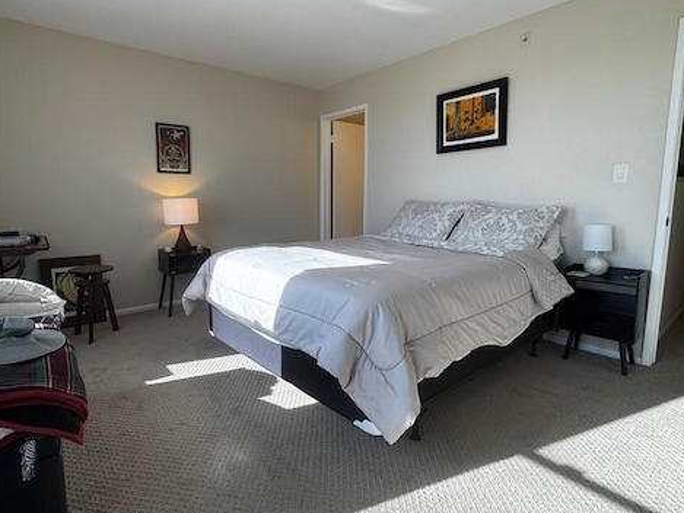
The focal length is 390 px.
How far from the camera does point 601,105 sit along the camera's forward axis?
284 cm

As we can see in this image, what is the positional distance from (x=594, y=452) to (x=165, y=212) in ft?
12.0

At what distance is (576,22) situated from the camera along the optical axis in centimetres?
289

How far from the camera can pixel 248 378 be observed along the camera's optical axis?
2483mm

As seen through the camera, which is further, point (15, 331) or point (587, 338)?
point (587, 338)

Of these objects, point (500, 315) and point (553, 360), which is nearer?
point (500, 315)

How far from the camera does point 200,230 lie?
4.26 metres

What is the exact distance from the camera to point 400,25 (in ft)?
10.6

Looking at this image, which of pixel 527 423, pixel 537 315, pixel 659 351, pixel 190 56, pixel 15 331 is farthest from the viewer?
pixel 190 56

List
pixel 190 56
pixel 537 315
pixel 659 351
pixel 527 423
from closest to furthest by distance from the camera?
1. pixel 527 423
2. pixel 537 315
3. pixel 659 351
4. pixel 190 56

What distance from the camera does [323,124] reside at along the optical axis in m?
5.13

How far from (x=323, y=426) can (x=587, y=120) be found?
2.79 m

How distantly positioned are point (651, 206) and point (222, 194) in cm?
380

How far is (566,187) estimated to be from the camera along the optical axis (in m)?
3.06

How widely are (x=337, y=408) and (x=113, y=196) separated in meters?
3.06

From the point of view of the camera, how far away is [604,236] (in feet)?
8.96

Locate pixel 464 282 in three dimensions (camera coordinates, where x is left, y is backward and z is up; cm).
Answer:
(-63, -208, -13)

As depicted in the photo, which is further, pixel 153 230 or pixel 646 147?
pixel 153 230

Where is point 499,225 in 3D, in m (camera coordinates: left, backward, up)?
(-1.18, -3.03, 0.24)

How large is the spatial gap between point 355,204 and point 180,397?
12.9 ft

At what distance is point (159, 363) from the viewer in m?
2.65

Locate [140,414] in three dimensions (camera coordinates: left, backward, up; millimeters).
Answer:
(1075, -2041, -837)

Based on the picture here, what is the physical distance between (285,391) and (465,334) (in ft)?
3.59
